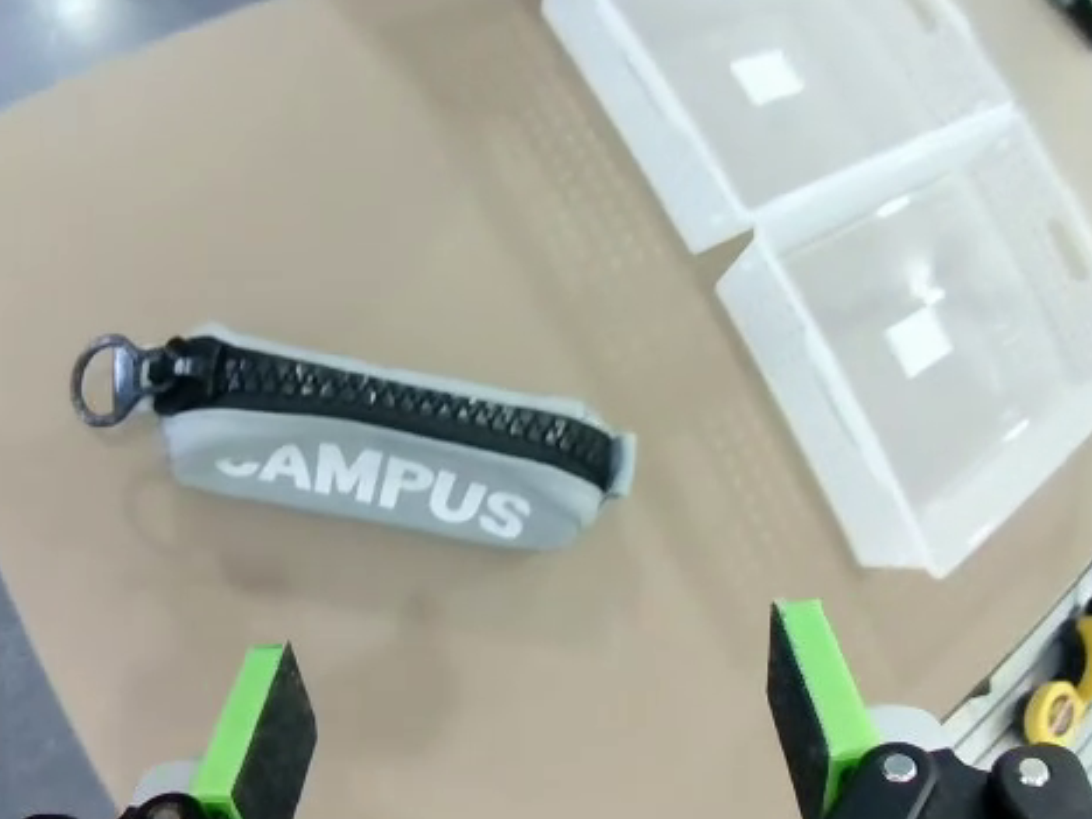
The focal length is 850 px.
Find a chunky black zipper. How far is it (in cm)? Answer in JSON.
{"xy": [197, 374], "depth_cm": 33.6}
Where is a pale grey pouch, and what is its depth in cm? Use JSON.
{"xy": [269, 421], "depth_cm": 33.5}
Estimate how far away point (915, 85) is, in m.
0.560
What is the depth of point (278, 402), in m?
0.332
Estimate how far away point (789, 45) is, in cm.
55.2
